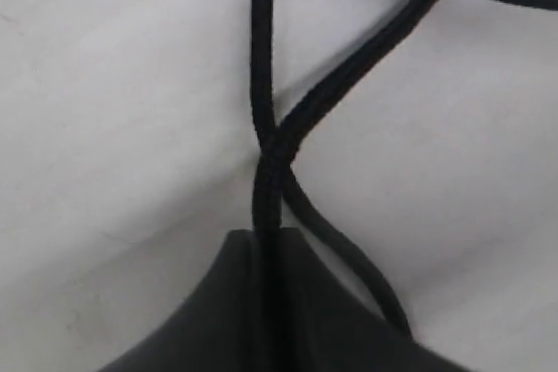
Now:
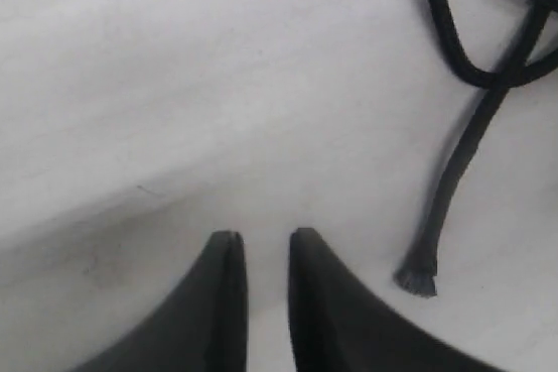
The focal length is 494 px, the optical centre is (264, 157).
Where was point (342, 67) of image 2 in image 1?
[309, 62]
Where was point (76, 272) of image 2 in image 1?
[59, 327]
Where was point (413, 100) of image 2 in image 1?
[409, 86]
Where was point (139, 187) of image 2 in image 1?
[104, 232]
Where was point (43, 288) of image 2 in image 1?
[31, 345]
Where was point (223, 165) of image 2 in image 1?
[189, 198]
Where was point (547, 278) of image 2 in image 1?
out of view
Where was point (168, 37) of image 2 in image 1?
[100, 69]
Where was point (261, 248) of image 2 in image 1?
hidden
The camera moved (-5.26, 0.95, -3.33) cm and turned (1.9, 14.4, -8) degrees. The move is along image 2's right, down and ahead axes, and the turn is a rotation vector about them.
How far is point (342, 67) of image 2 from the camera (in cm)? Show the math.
In image 1: (309, 62)
Lens distortion: small
Corrected for the turn = (309, 62) rotated by (-1.9, -14.4, 8) degrees = (196, 77)
Disparity in x = 196 - 342 = -146 px
Pixels from centre = 196 - 264 = -68 px
Depth = (focal length × move right - pixels from centre × move ahead) / disparity = (494 × (-5.26) - (-68) × (-3.33)) / (-146) = (-2598.44 - 226.44) / (-146) = -2824.88 / (-146) = 19.3 cm
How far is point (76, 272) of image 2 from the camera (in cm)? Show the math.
In image 1: (59, 327)
Lens distortion: small
Corrected for the turn = (59, 327) rotated by (-1.9, -14.4, 8) degrees = (-140, 330)
Disparity in x = -140 - 76 = -216 px
Pixels from centre = -140 - 264 = -404 px
Depth = (focal length × move right - pixels from centre × move ahead) / disparity = (494 × (-5.26) - (-404) × (-3.33)) / (-216) = (-2598.44 - 1345.32) / (-216) = -3943.76 / (-216) = 18.3 cm
